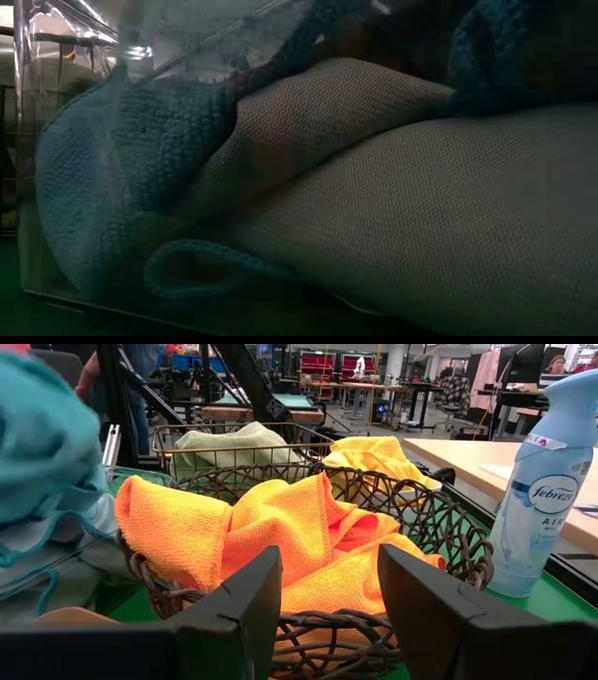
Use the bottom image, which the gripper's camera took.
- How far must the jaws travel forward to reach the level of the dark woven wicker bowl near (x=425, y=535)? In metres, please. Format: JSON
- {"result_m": 0.215}
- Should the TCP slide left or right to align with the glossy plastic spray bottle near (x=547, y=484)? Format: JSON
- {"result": "right"}
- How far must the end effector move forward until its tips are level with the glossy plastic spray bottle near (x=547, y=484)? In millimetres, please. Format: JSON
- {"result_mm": 197}
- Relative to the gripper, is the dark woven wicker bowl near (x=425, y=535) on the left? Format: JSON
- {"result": false}
